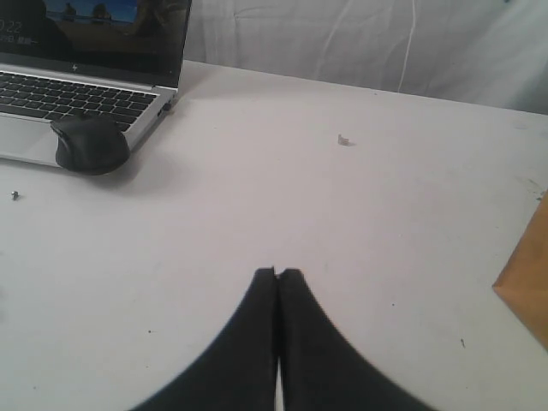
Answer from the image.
1. How far is the black mouse at (90,144) from where the picture was taken? In cm, please. Return JSON.
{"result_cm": 40.8}
2. Guess how far the spot at pixel (210,253) is from the lens. In cm, please. Return JSON.
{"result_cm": 36.3}
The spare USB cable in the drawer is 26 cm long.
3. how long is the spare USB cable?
The spare USB cable is 26 cm long.
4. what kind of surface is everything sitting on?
A plain, light-coloured flat surface that looks like a tabletop.
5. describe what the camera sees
A pale tabletop with an open laptop and a black mouse at the upper left, a brown item cut off at the right edge, a few tiny bits scattered around, and dark gripper fingers at the bottom.
6. Depth estimate for the spot at pixel (54,216), please. In cm, please. Return JSON.
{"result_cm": 38.2}
7. What's the 3D distance the black mouse at (90,144) to the laptop at (81,81)? In cm, please. Return JSON.
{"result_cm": 19.9}
